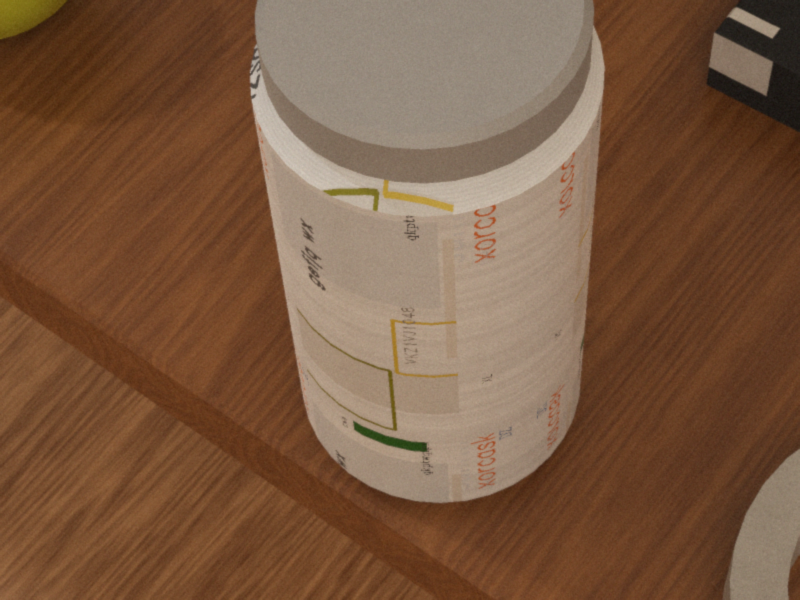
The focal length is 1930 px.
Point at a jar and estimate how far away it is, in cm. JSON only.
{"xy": [433, 227], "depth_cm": 37.5}
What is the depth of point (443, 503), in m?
0.486
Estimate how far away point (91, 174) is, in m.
0.544
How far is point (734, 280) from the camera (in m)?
0.517
